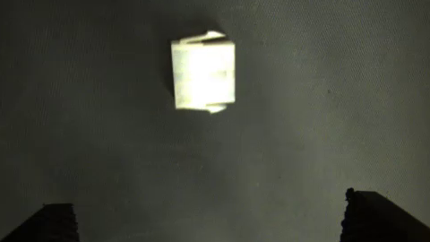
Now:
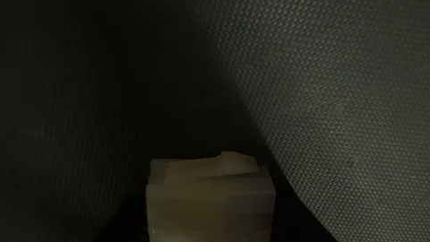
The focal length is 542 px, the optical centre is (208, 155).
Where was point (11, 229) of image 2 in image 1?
[56, 54]
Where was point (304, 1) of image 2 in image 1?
out of view
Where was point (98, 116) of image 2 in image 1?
out of view
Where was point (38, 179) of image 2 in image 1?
[76, 19]
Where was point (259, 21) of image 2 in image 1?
out of view
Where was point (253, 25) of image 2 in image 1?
out of view
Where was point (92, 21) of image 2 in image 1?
out of view
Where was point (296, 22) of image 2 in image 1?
out of view
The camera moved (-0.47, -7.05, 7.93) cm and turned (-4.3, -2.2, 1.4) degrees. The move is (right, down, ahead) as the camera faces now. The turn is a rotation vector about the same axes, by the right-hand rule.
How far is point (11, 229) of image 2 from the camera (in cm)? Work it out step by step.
Same point in image 1: (56, 54)
Lens distortion: small
Corrected for the turn = (56, 54) rotated by (4.3, 2.2, -1.4) degrees = (73, 16)
Parallax in y = 16 - 229 = -213 px
Pixels from centre = 16 - 155 = -139 px
Depth = (focal length * move down - pixels from centre * move ahead) / parallax = (542 * (-7.05) - (-139) * 7.93) / (-213) = (-3821.1 - (-1102.27)) / (-213) = -2718.83 / (-213) = 12.8 cm
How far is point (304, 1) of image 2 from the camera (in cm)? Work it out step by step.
Same point in image 1: out of view, so can't triangulate
Estimated depth ≈ 10.8 cm
